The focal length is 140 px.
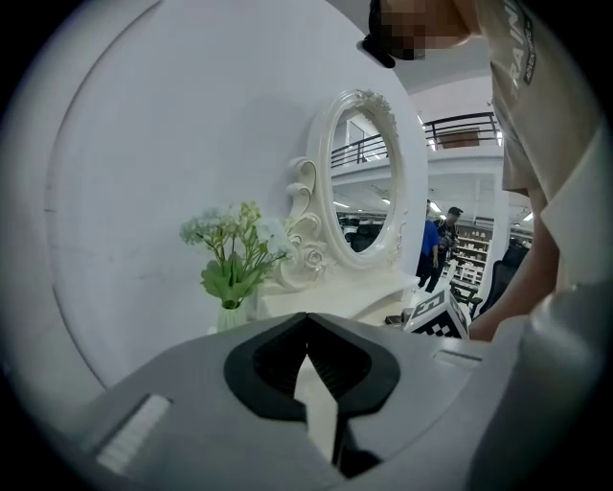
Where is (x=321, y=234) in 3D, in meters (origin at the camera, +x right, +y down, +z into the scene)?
(0.038, -0.029, 0.377)

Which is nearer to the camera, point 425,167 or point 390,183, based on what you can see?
point 390,183

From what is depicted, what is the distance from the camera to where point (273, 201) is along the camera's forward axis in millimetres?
354

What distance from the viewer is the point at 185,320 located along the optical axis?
0.903 feet

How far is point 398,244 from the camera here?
0.67m

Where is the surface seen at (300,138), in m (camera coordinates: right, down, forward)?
(-0.019, -0.304, 0.357)

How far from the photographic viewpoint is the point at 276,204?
0.36 meters

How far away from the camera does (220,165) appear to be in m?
0.27

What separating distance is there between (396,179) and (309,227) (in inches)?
22.80

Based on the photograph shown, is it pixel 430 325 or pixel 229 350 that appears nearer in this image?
pixel 229 350

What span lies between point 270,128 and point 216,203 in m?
0.24

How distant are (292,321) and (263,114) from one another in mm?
455

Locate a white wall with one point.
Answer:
(143, 192)

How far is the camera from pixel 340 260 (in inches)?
17.01

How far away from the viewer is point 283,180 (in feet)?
1.17

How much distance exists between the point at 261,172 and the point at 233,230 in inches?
8.62

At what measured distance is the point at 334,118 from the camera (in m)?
0.33

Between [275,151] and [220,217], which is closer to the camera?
[220,217]
